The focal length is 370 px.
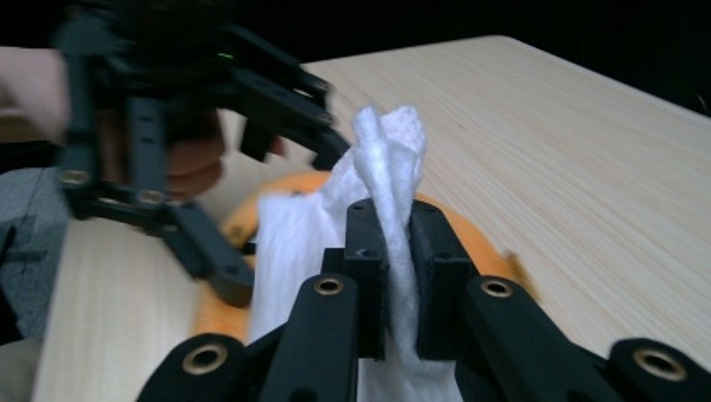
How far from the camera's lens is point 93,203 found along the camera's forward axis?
121 mm

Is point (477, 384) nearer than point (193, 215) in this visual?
Yes

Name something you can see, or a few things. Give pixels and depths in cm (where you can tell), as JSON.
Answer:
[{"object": "toy", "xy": [238, 220]}, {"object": "bunched white wipe", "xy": [388, 149], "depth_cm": 11.2}]

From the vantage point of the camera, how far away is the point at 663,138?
0.356m

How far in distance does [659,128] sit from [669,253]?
197mm

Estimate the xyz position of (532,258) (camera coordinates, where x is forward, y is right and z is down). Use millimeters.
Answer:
(238, 116, 38)

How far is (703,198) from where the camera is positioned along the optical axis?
0.937 feet

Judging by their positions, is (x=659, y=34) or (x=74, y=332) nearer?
(x=74, y=332)

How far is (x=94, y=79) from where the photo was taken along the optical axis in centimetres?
14.2

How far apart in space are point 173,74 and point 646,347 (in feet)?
0.539

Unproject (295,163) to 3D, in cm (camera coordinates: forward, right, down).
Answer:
(31.7, -5.1, -3.3)

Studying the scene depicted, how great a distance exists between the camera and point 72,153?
12.2 centimetres

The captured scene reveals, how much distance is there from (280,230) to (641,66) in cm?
162.5

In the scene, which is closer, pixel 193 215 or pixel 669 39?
pixel 193 215

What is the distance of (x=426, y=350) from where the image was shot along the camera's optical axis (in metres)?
0.076

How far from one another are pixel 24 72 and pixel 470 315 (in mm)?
237

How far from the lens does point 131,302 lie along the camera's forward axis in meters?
0.211

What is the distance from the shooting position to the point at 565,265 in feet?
0.766
